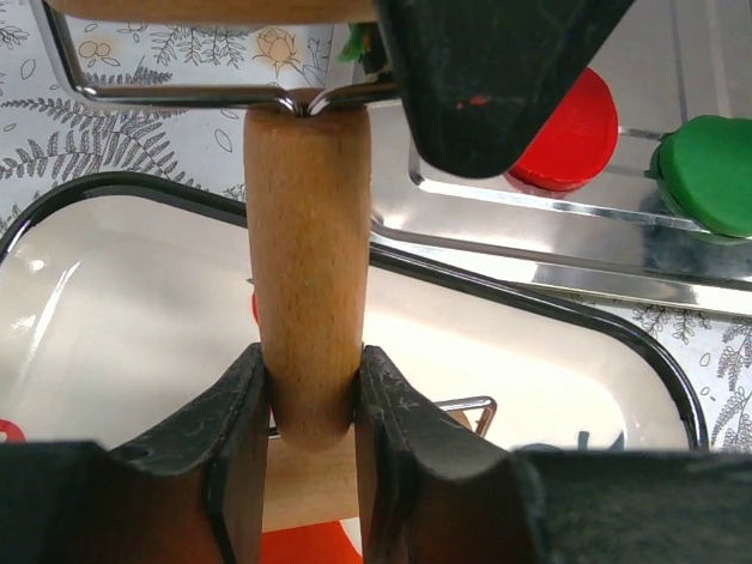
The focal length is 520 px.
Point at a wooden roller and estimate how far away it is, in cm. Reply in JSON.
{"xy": [304, 152], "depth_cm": 8.6}
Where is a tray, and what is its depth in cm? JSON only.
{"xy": [696, 59], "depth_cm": 25.5}
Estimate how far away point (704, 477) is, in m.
0.032
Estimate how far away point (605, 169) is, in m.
0.233
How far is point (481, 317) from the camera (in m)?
0.202
